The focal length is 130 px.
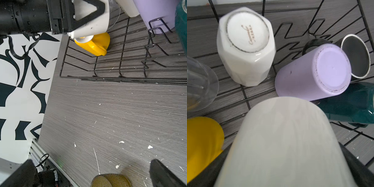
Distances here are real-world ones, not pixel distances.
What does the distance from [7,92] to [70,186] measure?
0.493 meters

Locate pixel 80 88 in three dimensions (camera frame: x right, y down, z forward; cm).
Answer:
(-5.5, -1.8, 52.8)

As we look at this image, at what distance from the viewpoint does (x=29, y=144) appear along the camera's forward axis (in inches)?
28.42

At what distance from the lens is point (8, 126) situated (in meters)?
0.650

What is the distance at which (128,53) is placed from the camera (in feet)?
1.273

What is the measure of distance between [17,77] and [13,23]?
20.15 inches

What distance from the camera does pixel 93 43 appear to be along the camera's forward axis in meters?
0.373

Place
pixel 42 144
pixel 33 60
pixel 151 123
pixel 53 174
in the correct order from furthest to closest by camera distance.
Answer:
pixel 33 60 → pixel 42 144 → pixel 53 174 → pixel 151 123

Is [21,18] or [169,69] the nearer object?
[21,18]

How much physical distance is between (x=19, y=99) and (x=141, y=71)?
2.017ft

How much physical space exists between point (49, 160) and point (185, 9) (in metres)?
0.644

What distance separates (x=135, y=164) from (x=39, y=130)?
0.611m

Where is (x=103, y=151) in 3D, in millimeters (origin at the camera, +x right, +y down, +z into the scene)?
(28, 160, 386)

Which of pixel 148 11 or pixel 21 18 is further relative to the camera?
pixel 148 11

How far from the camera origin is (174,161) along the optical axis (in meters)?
0.259

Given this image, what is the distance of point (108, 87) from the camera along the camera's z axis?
1.379 ft

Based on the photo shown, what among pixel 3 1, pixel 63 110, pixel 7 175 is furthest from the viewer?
pixel 63 110

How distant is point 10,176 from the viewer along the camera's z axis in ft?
0.243

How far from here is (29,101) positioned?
2.321ft

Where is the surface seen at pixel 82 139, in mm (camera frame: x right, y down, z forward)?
(-38, 150, 458)

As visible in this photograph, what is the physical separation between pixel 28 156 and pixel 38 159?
0.136 m

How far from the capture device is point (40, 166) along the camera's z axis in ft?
1.993

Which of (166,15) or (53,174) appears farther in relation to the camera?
(53,174)
